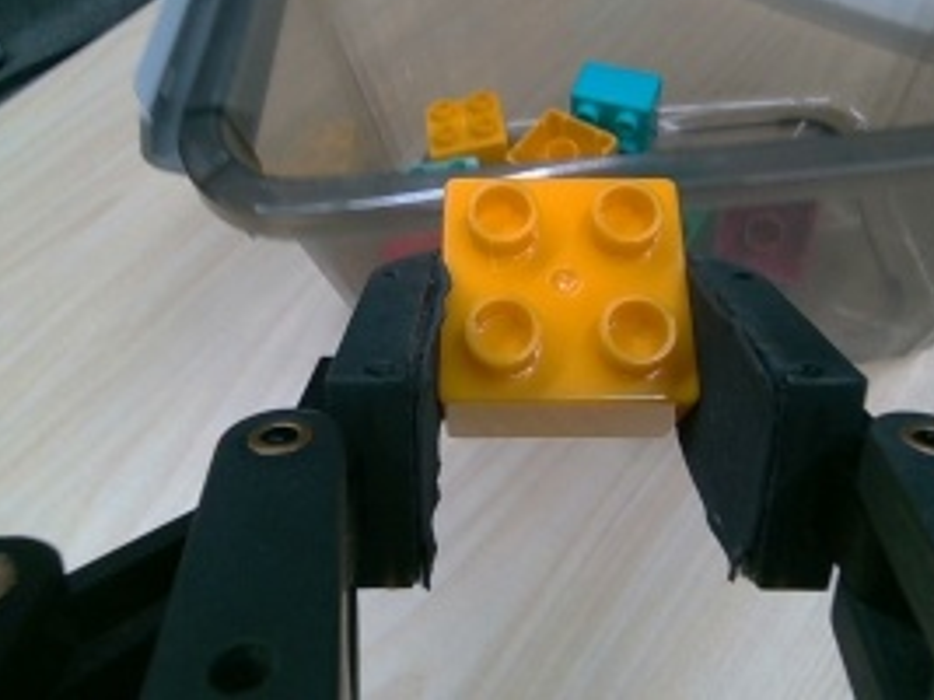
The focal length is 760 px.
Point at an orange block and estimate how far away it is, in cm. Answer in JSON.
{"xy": [564, 330], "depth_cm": 9.8}
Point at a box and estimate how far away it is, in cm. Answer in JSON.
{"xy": [911, 106], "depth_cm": 32.0}
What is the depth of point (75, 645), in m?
0.061
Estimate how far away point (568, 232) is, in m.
0.107
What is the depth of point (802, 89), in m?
0.332
